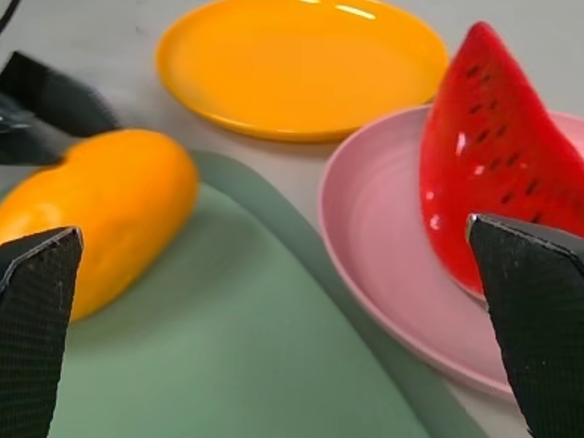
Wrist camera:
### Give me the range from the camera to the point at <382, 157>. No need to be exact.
33 cm

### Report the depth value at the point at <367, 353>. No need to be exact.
24 cm

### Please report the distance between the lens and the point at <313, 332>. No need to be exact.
25 cm

